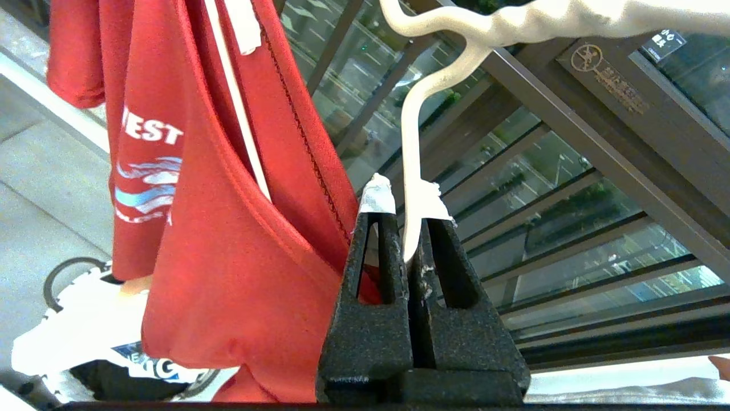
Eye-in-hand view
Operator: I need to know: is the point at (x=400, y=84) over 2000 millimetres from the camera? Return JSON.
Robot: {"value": false}
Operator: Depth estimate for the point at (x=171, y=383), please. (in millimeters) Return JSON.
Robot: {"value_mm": 665}
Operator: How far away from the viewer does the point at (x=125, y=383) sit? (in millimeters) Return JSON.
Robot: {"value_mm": 653}
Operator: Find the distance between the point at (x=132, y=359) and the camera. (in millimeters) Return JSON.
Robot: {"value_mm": 659}
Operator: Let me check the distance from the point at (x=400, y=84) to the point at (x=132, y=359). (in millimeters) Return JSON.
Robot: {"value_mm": 727}
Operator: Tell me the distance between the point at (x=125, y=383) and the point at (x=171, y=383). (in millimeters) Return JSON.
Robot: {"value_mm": 77}
